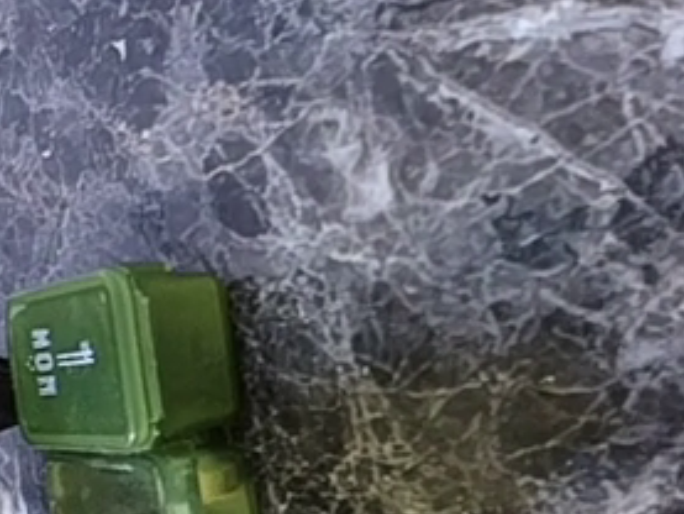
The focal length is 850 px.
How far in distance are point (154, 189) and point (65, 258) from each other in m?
0.036

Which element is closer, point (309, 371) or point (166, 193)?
point (309, 371)

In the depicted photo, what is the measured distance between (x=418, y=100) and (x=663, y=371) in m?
0.050

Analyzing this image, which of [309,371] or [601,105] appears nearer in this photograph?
[601,105]

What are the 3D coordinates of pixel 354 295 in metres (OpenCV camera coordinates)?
(0.002, 0.006, 0.126)

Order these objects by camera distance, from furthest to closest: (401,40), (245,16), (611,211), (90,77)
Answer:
(90,77), (245,16), (401,40), (611,211)

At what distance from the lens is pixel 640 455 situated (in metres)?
0.096

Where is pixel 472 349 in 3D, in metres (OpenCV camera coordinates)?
(0.017, 0.012, 0.112)

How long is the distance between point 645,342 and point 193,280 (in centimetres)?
7.2

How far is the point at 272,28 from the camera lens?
0.448 ft

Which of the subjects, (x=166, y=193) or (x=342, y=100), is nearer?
(x=342, y=100)

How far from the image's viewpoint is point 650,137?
0.095 meters

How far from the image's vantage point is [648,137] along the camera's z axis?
0.095 metres

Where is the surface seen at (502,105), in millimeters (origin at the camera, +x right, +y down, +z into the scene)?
(21, -20, 108)

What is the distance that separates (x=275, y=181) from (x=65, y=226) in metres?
0.067

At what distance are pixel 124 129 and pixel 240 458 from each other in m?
0.069

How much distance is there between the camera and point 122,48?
0.166 m

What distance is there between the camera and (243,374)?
5.59 inches

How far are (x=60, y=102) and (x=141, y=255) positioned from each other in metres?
0.048

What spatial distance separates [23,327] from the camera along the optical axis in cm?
14.4

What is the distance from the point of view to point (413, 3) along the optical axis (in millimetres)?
118

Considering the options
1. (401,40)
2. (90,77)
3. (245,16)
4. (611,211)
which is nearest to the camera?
(611,211)

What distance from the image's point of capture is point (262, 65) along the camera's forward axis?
0.452 ft
